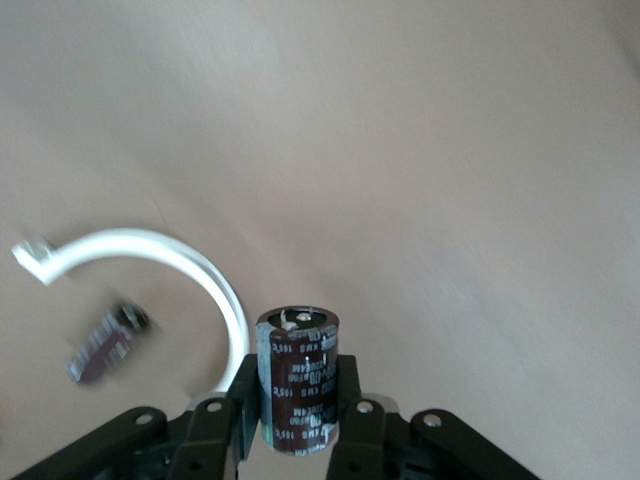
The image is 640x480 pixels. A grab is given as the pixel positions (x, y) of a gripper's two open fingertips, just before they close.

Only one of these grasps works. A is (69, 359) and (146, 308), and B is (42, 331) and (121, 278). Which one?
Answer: A

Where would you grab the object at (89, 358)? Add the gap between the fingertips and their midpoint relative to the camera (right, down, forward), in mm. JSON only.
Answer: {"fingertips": [[87, 322], [137, 360]], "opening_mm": 47, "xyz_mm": [-163, 75, 297]}

